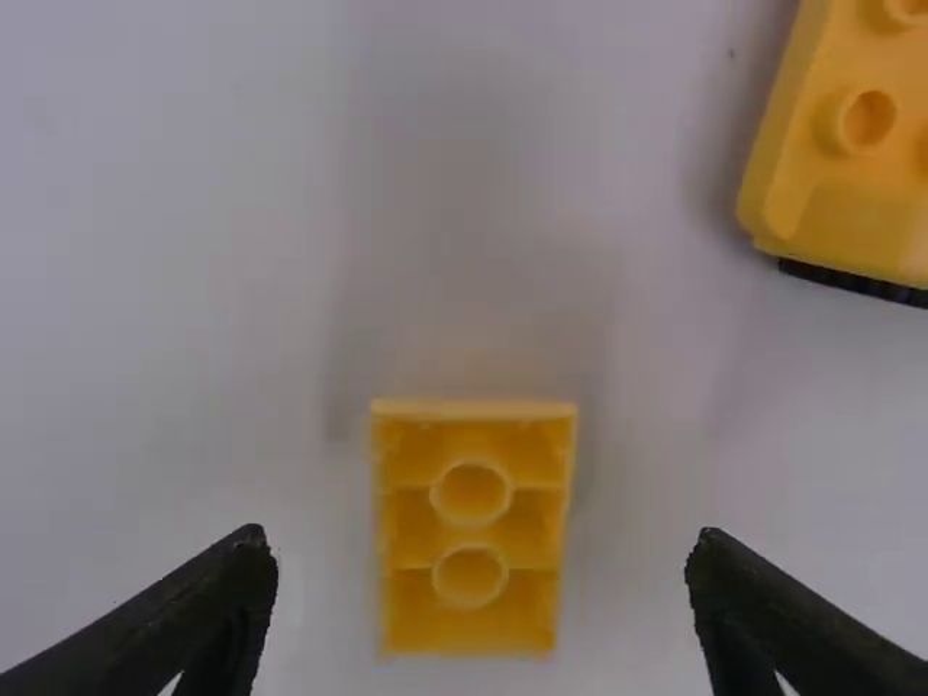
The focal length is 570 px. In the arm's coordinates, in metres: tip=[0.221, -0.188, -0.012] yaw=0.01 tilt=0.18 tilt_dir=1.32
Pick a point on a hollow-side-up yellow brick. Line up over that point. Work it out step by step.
Hollow-side-up yellow brick: pixel (474, 563)
Spot straight below the gripper: (479, 558)
Offset right in the image ≈ -0.001 m
Offset up in the image ≈ -0.002 m
Image right, in the arm's axes = (cos(yaw), sin(yaw)) = (cos(0.01), sin(0.01)) = (1.000, 0.010)
Image up, in the arm's axes = (-sin(yaw), cos(yaw)) = (-0.010, 1.000)
Move = offset right × image right + offset up × image up = -0.001 × (1.000, 0.010) + (-0.002) × (-0.010, 1.000) = (-0.001, -0.002) m
Goal = tip + move = (0.221, -0.188) + (-0.001, -0.002) = (0.220, -0.190) m
Distance to move = √((-0.001)² + (-0.002)²) = 0.002 m
Lined up before moving (within 0.02 m)? 0.002 < 0.02, so yes
